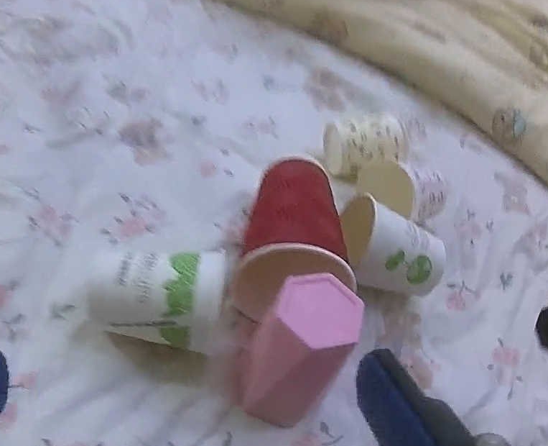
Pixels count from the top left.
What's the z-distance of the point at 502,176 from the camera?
About 49.6 cm
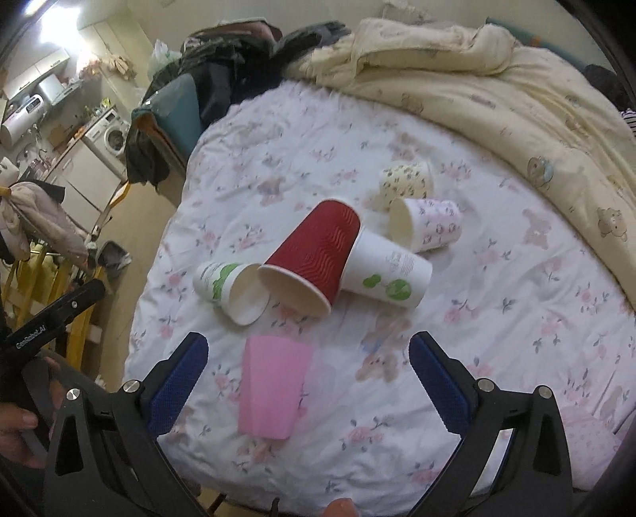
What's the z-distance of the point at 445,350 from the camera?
About 21.2 cm
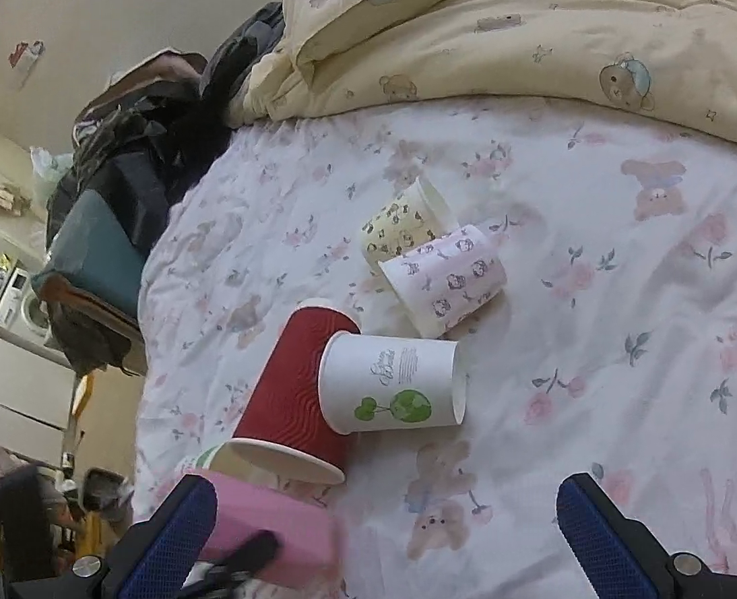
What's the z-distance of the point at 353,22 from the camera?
About 46.1 cm
